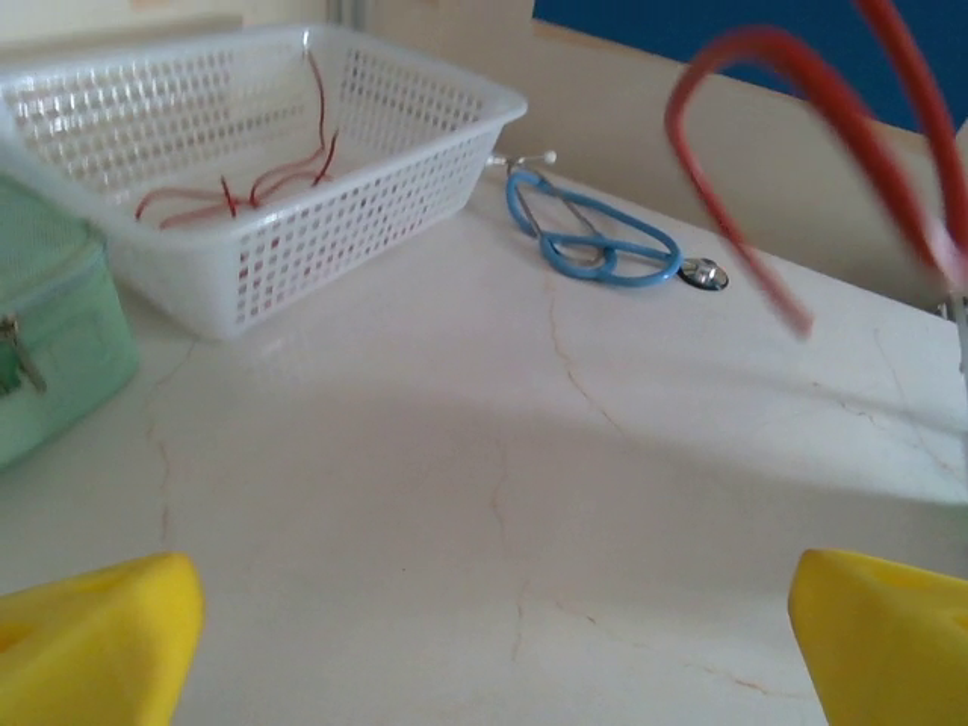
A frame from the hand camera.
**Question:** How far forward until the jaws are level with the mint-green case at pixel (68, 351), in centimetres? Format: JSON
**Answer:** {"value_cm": 19.8}

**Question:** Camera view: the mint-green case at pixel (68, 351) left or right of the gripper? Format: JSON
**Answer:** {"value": "left"}

